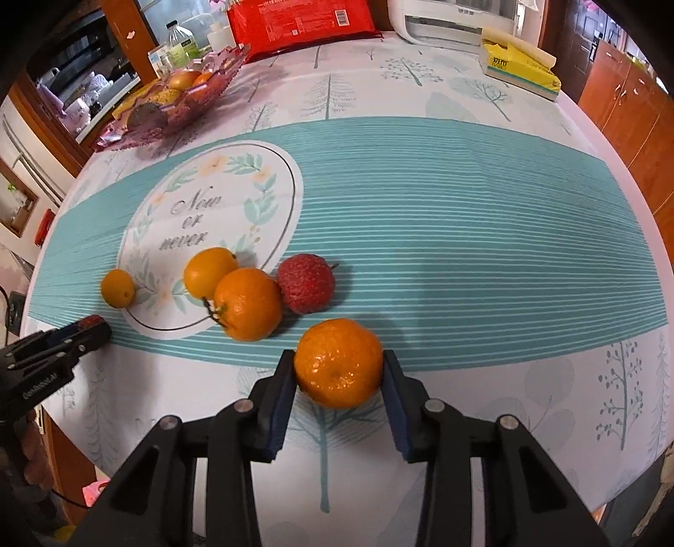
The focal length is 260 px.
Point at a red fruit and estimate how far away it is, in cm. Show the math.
Position in the image: (305, 278)
Edges: (298, 254), (315, 311)
Size in pixels = √((315 − 298)² + (311 − 254)²) = 59 px
Physical size ≈ 3.1 cm
Distance = focal length × physical size / size in pixels = 260 × 3.1 / 59 = 13.7 cm
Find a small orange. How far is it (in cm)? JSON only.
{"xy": [204, 270], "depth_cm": 13.6}
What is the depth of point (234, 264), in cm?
14.7
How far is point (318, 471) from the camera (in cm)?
11.4
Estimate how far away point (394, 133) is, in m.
0.198
